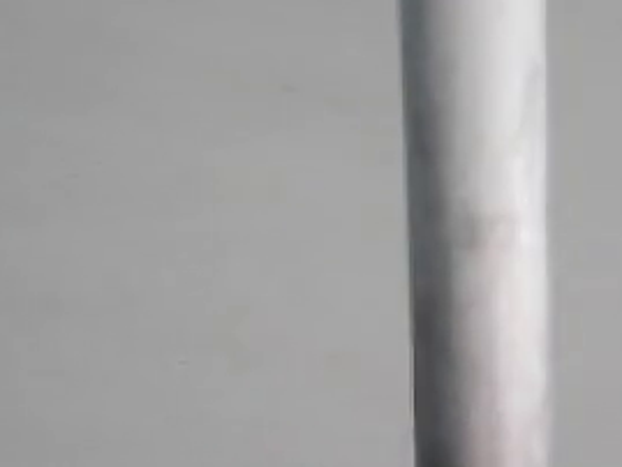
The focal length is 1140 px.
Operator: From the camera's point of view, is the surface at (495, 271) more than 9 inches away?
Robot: no
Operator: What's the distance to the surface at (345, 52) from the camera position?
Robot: 16.4 inches
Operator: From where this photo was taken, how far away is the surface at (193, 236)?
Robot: 16.0 inches
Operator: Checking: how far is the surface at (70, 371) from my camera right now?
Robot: 15.7 inches
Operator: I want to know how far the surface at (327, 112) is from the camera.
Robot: 16.2 inches
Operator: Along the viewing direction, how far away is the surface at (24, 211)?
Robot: 16.2 inches
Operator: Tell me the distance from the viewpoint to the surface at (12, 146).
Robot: 16.4 inches
